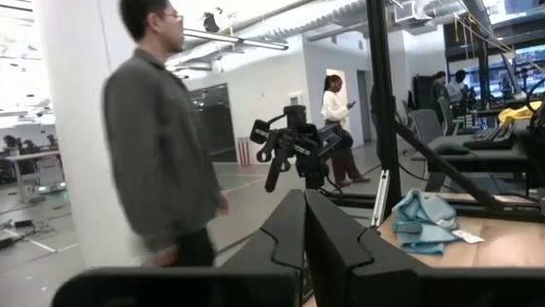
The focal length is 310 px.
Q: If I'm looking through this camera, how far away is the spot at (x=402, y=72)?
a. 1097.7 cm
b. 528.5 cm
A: b.
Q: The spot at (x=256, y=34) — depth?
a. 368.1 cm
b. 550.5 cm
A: b.
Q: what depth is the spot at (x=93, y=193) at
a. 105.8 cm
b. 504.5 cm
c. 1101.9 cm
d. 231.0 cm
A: d.
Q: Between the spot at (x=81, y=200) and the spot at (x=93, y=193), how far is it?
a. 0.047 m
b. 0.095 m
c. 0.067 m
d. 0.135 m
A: d.
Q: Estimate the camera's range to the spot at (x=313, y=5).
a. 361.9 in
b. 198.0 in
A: b.
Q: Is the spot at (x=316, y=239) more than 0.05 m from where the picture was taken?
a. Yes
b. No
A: a.
